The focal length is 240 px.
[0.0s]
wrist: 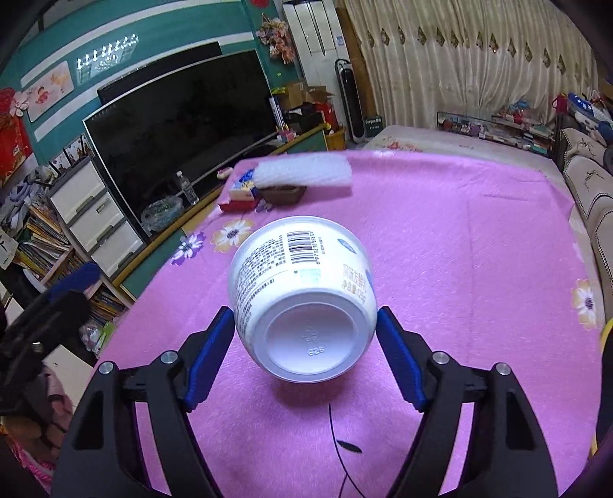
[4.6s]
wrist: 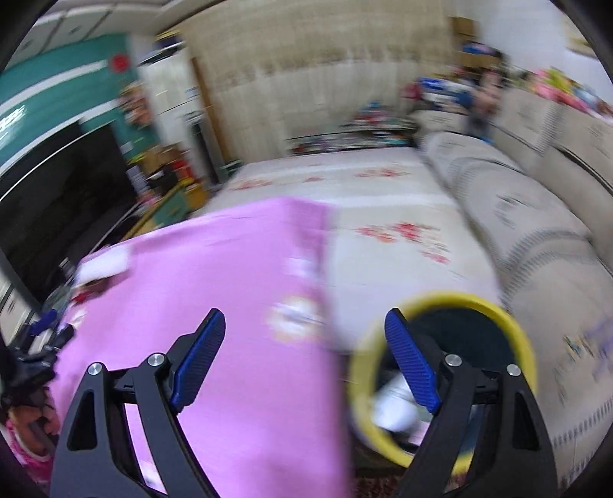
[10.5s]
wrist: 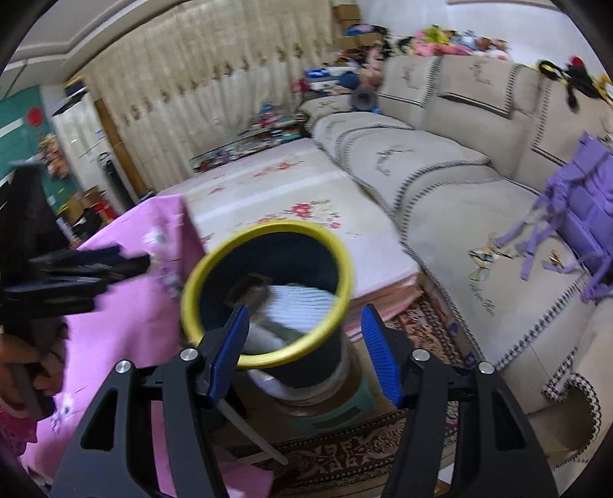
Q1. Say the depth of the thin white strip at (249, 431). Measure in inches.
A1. 19.8

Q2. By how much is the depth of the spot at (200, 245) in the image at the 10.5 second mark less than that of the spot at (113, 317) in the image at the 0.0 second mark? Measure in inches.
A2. 22.7

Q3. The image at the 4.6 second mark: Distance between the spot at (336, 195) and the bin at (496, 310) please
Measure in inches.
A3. 51.7

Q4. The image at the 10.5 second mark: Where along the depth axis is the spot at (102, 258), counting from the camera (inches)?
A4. 4.9

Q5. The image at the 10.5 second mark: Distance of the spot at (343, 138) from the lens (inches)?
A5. 50.8

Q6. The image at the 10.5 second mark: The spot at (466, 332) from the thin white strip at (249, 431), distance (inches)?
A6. 26.2

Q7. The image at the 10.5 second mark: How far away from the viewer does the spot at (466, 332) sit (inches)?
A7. 20.4

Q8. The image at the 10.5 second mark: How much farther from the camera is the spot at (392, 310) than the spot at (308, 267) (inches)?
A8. 18.8

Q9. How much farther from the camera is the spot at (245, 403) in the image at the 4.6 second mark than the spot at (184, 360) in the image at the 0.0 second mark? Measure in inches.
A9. 4.4

